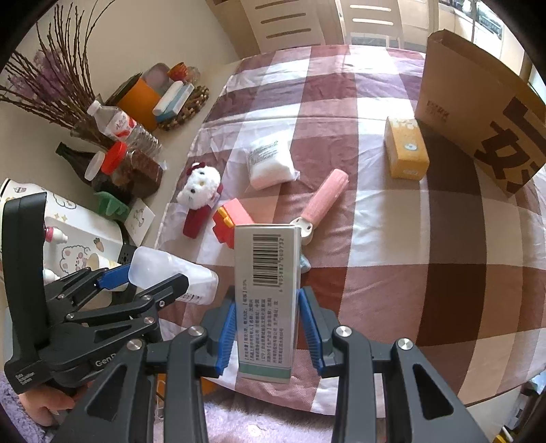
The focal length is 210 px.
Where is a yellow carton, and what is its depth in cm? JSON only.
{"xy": [405, 151], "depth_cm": 20.4}
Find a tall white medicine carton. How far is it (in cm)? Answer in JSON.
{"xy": [266, 292], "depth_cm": 10.0}
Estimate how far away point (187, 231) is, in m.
0.309
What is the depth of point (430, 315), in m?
0.183
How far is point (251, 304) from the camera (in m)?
0.102
